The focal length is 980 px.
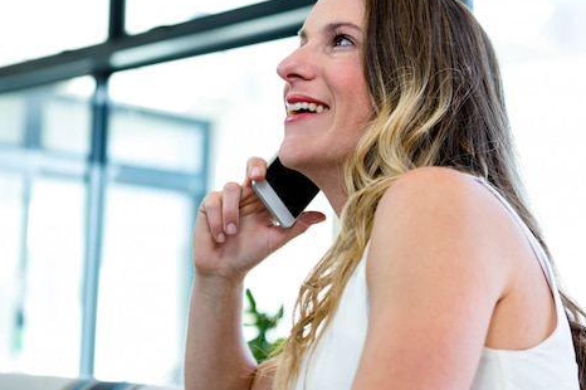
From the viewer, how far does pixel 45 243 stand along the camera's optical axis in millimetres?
4502

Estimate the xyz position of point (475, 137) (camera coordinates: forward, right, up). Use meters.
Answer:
(1.25, 0.24, 0.07)

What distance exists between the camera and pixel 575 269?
105 inches

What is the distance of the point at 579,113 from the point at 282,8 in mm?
1076

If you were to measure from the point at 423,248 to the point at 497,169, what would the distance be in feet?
1.24

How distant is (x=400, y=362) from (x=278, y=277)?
8.68 feet

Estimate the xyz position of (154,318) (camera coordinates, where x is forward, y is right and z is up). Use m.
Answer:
(4.27, -0.60, -0.54)

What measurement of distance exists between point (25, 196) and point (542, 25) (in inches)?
109

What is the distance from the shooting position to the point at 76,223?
4392mm

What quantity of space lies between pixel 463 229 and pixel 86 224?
11.6ft

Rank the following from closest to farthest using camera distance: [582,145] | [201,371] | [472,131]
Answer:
1. [472,131]
2. [201,371]
3. [582,145]

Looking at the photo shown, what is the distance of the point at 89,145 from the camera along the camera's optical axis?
4.35 meters

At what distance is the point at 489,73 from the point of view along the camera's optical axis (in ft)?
4.32

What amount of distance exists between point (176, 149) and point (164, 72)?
1.49ft

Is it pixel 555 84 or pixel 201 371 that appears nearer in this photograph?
pixel 201 371

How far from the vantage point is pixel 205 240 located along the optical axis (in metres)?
1.58

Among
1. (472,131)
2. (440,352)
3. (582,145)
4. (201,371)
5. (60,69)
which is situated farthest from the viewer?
(60,69)

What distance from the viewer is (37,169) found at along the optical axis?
4.64 metres

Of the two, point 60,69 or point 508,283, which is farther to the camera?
point 60,69

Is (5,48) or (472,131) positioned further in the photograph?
(5,48)

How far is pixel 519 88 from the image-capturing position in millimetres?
2824

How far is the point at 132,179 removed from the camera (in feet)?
14.4

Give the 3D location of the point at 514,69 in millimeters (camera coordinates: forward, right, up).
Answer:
(2848, 651, 367)
